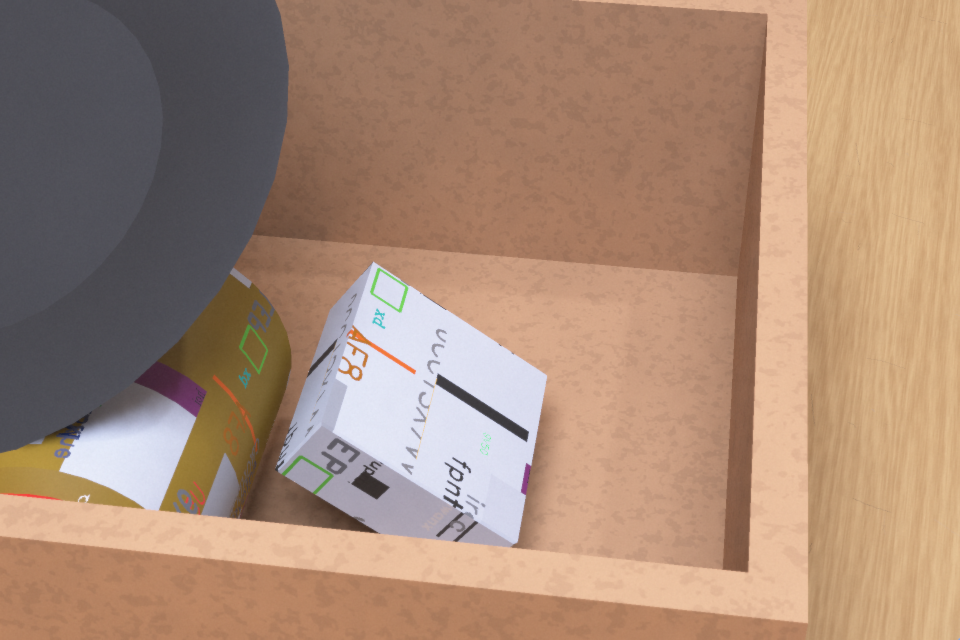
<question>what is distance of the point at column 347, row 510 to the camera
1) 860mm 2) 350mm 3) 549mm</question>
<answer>3)</answer>
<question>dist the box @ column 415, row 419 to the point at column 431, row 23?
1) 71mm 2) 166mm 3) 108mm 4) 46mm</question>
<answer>2)</answer>
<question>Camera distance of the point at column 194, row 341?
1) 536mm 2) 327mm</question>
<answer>1)</answer>
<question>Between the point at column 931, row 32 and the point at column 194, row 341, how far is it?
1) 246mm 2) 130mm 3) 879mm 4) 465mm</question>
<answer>4)</answer>
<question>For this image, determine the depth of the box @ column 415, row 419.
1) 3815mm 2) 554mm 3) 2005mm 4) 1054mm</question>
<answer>2)</answer>
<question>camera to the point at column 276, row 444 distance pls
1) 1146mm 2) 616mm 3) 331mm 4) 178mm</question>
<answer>2)</answer>
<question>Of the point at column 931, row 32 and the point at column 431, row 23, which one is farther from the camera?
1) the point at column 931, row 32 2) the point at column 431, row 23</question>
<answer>1)</answer>
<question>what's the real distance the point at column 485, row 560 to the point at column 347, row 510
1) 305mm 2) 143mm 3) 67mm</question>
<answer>2)</answer>
